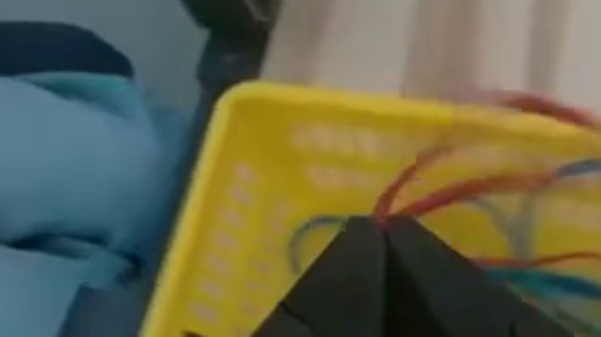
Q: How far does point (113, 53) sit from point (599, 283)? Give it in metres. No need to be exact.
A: approx. 0.56 metres
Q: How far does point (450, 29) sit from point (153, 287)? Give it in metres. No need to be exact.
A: approx. 0.14 metres
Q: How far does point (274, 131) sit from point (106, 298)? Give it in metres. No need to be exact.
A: approx. 0.09 metres
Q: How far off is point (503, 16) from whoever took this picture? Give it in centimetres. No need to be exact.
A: approx. 26 centimetres
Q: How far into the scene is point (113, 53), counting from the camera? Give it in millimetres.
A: approx. 676 millimetres
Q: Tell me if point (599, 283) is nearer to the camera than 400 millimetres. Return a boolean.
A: true
